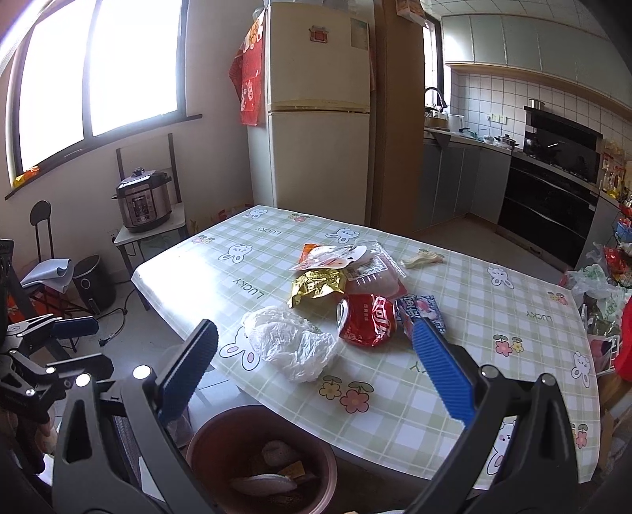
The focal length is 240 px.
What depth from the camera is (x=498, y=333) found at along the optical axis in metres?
0.368

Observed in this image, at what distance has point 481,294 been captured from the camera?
47.0 centimetres

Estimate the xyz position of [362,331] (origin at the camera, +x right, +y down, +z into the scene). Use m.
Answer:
(0.077, 0.129, 0.385)

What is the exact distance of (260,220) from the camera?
0.840 metres

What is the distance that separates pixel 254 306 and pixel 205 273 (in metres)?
0.192

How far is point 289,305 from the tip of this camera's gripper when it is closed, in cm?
31.9

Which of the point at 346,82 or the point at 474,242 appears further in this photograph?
the point at 474,242

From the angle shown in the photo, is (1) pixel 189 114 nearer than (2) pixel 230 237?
No

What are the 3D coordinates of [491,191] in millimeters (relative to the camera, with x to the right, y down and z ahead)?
(1606, -571, 1751)

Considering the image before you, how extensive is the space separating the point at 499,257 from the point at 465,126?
1.694 metres

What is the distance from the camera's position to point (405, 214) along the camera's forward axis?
4.370 feet

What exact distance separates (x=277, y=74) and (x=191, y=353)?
95.1 cm

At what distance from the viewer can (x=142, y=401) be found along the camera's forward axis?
5.0 cm

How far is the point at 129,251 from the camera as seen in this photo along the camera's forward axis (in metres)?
1.170

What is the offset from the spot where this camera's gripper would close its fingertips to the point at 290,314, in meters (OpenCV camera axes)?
(-0.041, 0.059, 0.244)

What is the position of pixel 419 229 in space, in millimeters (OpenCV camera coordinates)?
(758, -174, 1673)

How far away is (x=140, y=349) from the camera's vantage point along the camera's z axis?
861 millimetres

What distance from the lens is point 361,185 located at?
1.141m

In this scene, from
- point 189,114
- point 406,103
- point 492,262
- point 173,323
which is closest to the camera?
point 173,323

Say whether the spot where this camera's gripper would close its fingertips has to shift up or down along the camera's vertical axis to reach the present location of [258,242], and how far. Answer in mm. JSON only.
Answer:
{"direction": "up", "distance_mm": 70}

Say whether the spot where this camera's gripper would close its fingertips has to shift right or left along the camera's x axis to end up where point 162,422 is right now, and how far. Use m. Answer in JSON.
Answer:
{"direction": "left", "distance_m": 0.051}

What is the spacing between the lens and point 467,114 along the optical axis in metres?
2.085

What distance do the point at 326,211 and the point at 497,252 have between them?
58.49 inches

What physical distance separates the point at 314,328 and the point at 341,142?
0.863m

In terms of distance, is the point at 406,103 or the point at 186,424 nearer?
the point at 186,424

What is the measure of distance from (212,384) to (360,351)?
2.317 feet

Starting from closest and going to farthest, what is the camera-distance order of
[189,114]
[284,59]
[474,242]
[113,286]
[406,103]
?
[284,59] → [406,103] → [189,114] → [113,286] → [474,242]
